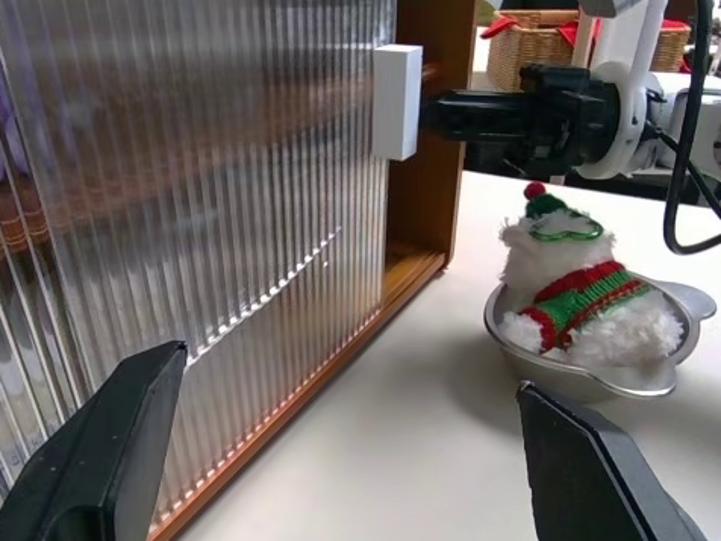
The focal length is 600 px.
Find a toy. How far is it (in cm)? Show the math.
Location: (585, 312)
Edges: (509, 252), (666, 357)
Size in the image = sqrt((666 - 509)^2 + (357 - 252)^2) = 189 px
Physical size: about 10.6 cm
Depth = focal length * physical size / size in the image = 600 * 10.6 / 189 = 33.7 cm
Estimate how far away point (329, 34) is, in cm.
26.3
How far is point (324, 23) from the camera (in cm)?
25.9
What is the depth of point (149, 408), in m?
0.082
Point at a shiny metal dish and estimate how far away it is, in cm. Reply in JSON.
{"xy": [599, 384], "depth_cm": 32.3}
